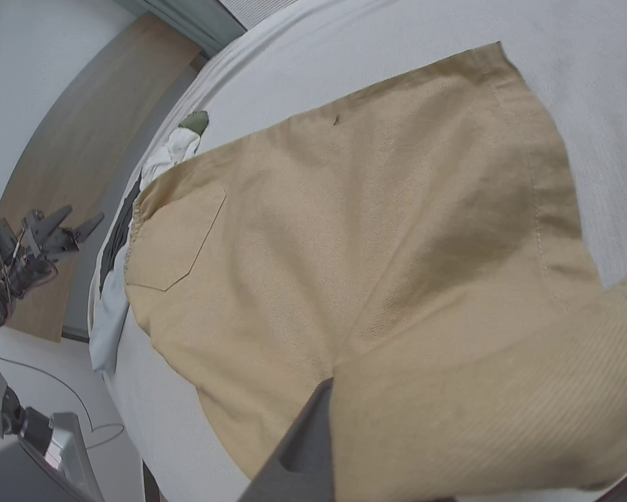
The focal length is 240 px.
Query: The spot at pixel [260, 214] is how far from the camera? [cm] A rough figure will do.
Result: approx. 17 centimetres
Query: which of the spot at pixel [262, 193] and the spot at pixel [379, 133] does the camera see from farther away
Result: the spot at pixel [262, 193]
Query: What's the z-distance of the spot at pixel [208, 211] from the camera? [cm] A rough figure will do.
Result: approx. 22 centimetres
